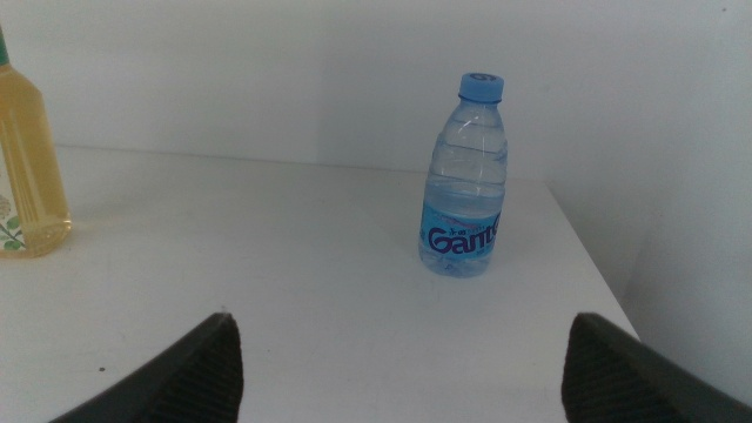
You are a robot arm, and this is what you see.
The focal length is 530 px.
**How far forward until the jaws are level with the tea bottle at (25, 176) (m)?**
0.279

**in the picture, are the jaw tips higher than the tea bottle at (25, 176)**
no

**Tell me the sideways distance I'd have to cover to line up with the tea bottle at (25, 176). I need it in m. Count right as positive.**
-0.268

